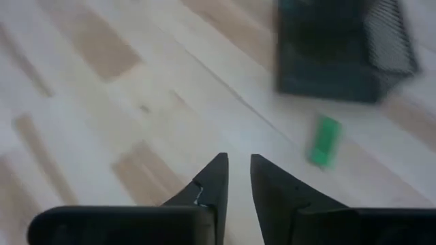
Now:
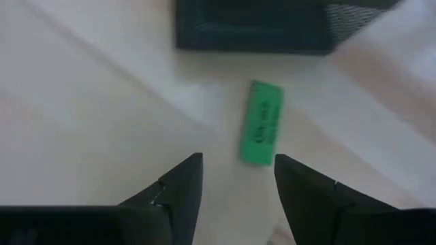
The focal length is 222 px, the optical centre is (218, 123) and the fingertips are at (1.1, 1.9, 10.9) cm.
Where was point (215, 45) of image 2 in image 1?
[298, 93]
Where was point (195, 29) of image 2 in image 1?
[287, 80]
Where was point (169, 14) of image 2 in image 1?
[271, 73]
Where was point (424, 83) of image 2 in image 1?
out of view
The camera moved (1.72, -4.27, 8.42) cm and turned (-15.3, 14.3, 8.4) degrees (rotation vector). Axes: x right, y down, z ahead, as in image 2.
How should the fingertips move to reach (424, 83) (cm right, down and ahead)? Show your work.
Match in image 1: out of view, so can't triangulate
Depth ≈ 16.3 cm
Right of the camera ≈ 15.3 cm
Down from the camera ≈ -3.0 cm
Offset = (right, down, depth) − fingertips = (15.3, -3.0, 16.3) − (1.1, 1.9, 10.9) = (14.2, -4.9, 5.4) cm
Would the fingertips close on that exact spot? no
